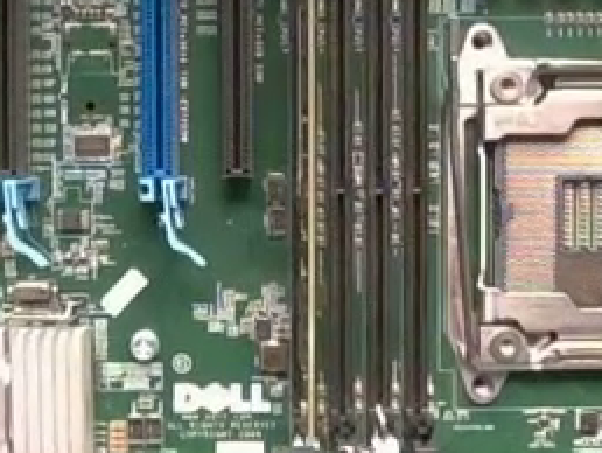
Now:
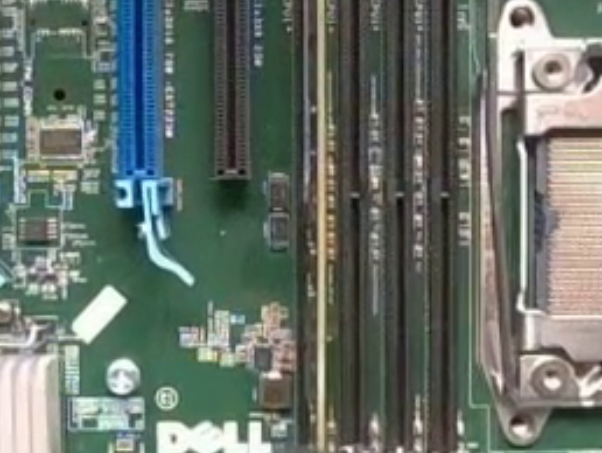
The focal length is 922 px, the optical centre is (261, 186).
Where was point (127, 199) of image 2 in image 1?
[149, 194]
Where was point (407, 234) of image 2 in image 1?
[385, 224]
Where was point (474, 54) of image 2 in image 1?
[442, 72]
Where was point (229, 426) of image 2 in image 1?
[235, 387]
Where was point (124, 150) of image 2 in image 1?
[146, 153]
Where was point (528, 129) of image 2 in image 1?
[487, 136]
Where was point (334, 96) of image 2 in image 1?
[323, 108]
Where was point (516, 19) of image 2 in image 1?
[478, 42]
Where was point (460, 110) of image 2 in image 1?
[430, 120]
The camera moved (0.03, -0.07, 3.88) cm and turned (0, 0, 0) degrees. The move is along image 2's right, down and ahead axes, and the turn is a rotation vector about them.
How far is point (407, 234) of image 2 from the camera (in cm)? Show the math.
Same point in image 1: (385, 224)
Lens distortion: small
Corrected for the turn = (385, 224) rotated by (0, 0, 0) degrees = (385, 224)
Parallax in x = 385 − 407 = -22 px
Pixels from centre = 385 − 261 = 124 px
Depth = (focal length × move right − pixels from centre × move ahead) / parallax = (922 × 0.03 − 124 × 3.88) / (-22) = (27.66 − 481.12) / (-22) = -453.46 / (-22) = 20.6 cm
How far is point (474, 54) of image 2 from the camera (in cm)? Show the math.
Same point in image 1: (442, 72)
Lens distortion: small
Corrected for the turn = (442, 72) rotated by (0, 0, 0) degrees = (442, 72)
Parallax in x = 442 − 474 = -32 px
Pixels from centre = 442 − 261 = 181 px
Depth = (focal length × move right − pixels from centre × move ahead) / parallax = (922 × 0.03 − 181 × 3.88) / (-32) = (27.66 − 702.28) / (-32) = -674.62 / (-32) = 21.1 cm
